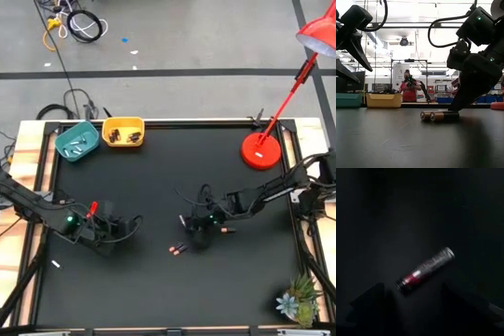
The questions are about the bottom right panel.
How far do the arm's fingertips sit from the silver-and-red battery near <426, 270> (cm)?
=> The silver-and-red battery near <426, 270> is 1.5 cm away.
